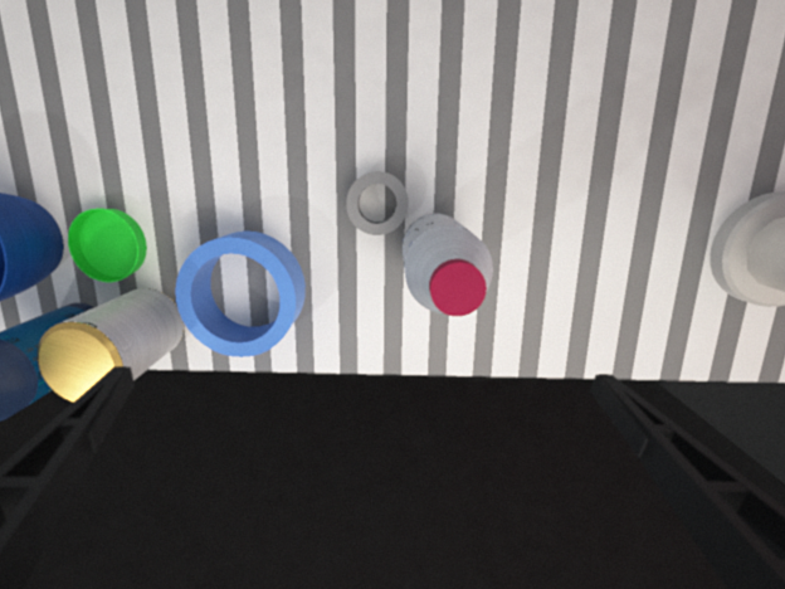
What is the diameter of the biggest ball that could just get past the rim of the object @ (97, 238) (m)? around 0.062 meters
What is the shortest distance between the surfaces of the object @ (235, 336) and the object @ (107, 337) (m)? around 0.021 meters
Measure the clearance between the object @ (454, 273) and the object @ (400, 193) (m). around 0.008 meters
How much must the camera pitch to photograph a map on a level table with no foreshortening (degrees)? around 13°
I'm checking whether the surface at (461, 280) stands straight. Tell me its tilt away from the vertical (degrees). around 90°
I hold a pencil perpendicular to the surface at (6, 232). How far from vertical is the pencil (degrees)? around 90°
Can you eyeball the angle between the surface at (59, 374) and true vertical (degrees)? around 90°
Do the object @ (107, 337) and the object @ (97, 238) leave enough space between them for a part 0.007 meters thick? yes
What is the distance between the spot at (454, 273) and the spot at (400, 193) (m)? around 0.163 meters
